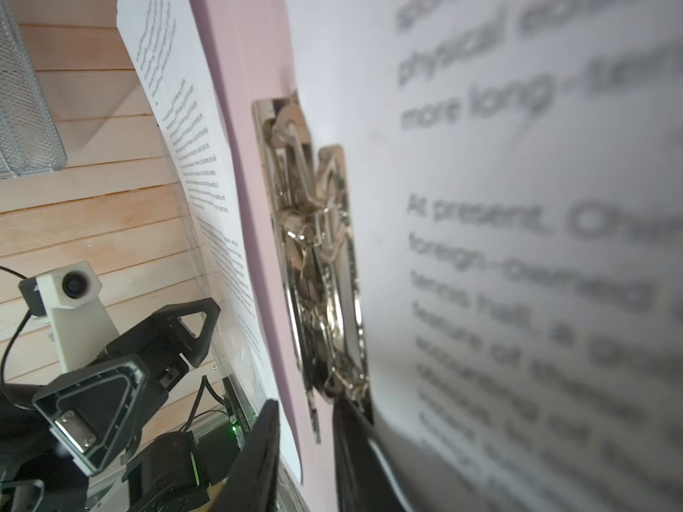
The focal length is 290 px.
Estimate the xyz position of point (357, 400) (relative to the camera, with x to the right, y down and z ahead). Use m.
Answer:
(0.004, 0.039, 0.084)

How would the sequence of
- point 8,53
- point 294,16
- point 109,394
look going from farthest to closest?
point 8,53
point 109,394
point 294,16

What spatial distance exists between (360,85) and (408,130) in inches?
0.44

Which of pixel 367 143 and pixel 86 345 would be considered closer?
pixel 367 143

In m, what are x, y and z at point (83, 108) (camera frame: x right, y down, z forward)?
(-0.426, -0.230, 0.419)

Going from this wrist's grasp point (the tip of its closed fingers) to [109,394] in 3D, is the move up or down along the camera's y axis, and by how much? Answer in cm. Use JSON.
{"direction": "down", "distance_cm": 4.1}

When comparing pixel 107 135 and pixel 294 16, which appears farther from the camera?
pixel 107 135

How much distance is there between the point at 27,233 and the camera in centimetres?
42.2

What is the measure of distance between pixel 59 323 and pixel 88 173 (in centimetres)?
37.5

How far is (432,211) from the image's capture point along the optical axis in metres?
0.04

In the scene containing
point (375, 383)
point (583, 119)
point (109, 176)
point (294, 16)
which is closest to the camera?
point (583, 119)

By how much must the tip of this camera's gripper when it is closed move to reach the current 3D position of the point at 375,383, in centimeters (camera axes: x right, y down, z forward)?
(2.1, -1.8, -1.9)

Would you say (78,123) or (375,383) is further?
(78,123)

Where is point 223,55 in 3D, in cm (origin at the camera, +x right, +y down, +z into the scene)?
(-3.4, -5.4, 7.8)

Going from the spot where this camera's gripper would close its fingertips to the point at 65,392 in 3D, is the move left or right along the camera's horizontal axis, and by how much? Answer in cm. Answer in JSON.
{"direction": "left", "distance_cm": 17.2}

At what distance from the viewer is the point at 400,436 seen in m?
0.07

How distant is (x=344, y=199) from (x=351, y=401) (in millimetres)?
58

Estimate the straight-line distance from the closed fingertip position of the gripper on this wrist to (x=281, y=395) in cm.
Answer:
5.4

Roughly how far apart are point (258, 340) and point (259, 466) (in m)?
0.09

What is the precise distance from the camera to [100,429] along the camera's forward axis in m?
0.18

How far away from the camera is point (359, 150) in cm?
5.1

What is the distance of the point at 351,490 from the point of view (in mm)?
68

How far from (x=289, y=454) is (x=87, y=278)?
212mm

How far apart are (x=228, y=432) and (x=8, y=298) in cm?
45.0

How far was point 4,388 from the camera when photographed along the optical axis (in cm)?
20.6

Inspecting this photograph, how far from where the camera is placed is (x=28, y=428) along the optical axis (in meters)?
0.21

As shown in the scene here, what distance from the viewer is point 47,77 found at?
0.38 meters
